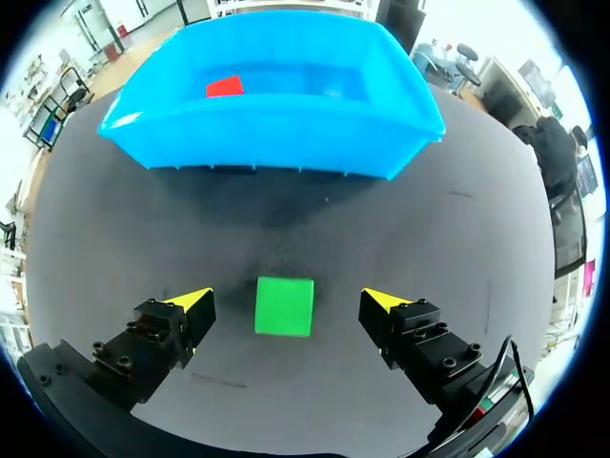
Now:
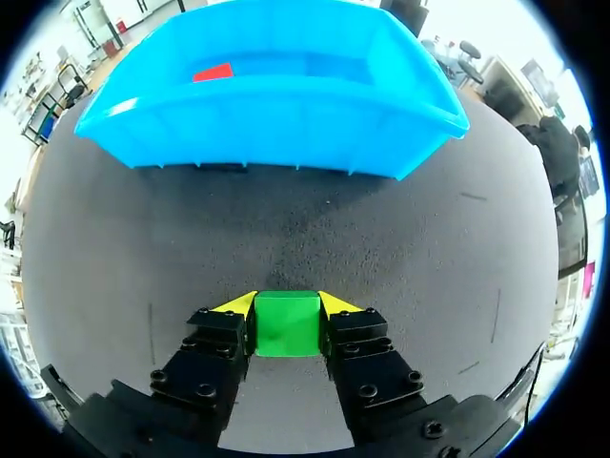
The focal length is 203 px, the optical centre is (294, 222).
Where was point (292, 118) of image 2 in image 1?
[295, 128]
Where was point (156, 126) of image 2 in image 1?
[176, 132]
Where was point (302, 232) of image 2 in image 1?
[304, 226]
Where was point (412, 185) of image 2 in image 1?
[402, 185]
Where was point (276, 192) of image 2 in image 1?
[281, 192]
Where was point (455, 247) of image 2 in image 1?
[443, 241]
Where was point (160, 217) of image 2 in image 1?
[174, 214]
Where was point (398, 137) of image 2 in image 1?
[385, 143]
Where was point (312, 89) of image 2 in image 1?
[311, 105]
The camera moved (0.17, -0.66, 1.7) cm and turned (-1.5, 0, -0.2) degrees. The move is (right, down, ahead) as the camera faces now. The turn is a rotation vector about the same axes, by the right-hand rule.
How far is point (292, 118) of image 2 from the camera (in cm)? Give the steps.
Same point in image 1: (295, 128)
Lens distortion: too large to triangulate
Estimated depth ≈ 8.1 cm
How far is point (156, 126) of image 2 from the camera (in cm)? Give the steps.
Same point in image 1: (176, 132)
Lens distortion: too large to triangulate
Estimated depth ≈ 7.9 cm
